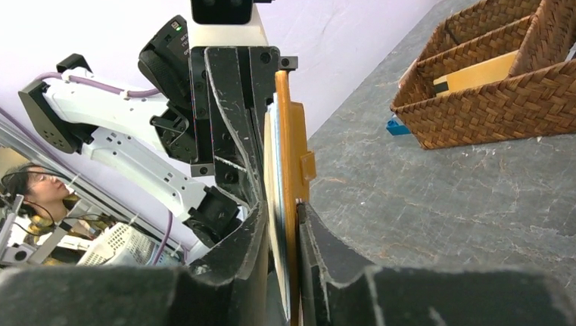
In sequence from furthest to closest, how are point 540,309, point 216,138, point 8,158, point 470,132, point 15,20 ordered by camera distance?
point 8,158
point 15,20
point 470,132
point 216,138
point 540,309

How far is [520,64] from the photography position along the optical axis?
0.303 m

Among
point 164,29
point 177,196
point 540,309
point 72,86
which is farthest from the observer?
point 177,196

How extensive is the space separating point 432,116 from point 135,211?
0.768 metres

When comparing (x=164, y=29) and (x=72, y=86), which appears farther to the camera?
(x=72, y=86)

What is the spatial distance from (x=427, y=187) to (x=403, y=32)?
613mm

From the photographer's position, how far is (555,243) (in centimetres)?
25.0

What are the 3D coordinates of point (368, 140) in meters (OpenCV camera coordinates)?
(0.143, -0.040, 0.583)

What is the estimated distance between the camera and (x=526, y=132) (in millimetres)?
325

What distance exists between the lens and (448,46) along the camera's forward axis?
49.1 centimetres

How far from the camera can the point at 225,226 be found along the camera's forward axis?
56.4 centimetres

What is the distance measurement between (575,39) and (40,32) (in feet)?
3.058

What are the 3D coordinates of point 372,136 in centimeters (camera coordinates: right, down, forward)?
(14.9, -4.7, 58.2)

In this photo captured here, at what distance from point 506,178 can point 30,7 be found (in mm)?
912

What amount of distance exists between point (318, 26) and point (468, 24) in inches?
16.60

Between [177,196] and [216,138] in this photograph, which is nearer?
[216,138]

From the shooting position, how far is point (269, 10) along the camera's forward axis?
78.9 cm

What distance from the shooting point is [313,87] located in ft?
2.824

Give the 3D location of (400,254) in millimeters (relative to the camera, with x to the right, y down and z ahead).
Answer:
(124, 100, 356)

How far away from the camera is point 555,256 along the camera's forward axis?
0.244 m

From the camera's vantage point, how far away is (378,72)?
76.3cm

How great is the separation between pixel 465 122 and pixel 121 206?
31.72 inches
